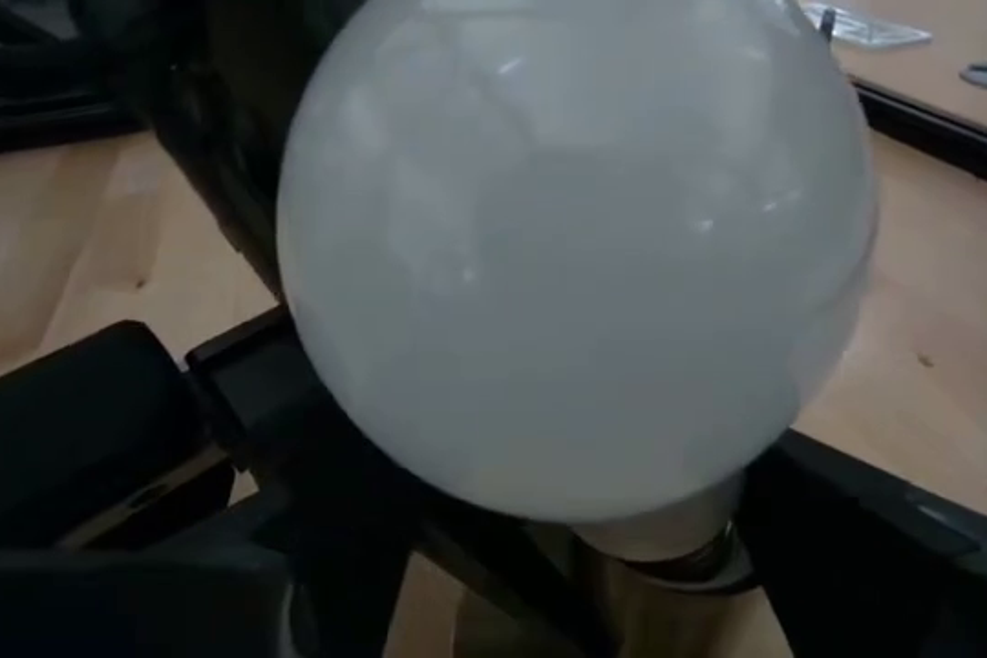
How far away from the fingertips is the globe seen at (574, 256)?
6.3 centimeters

